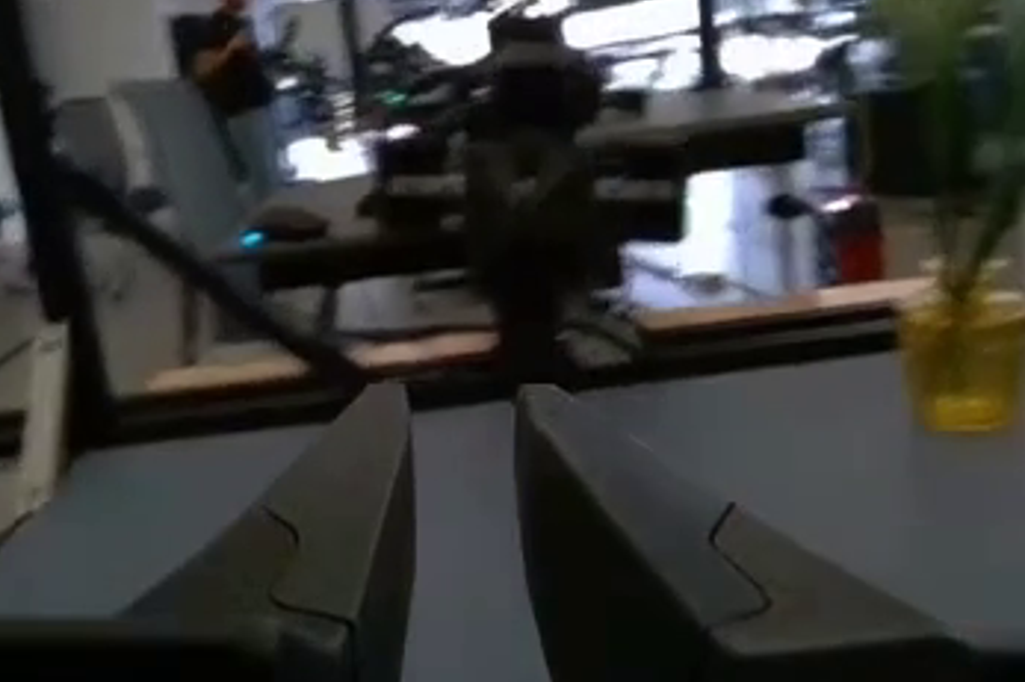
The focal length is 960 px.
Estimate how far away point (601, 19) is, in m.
1.374
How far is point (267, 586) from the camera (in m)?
0.062
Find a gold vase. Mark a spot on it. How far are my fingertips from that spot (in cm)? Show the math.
Where the fingertips would meet: at (471, 422), depth ≈ 10.9 cm
Gold vase: at (964, 332), depth ≈ 58.0 cm
Forward = object depth - fingertip depth = 58.0 - 10.9 = 47.1 cm
Right of the fingertips ≈ 34.7 cm
Down from the fingertips ≈ 2.6 cm
Total distance = √(forward² + right² + down²) = √(47.1² + 34.7² + 2.6²) = 58.6 cm
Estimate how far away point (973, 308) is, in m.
0.580
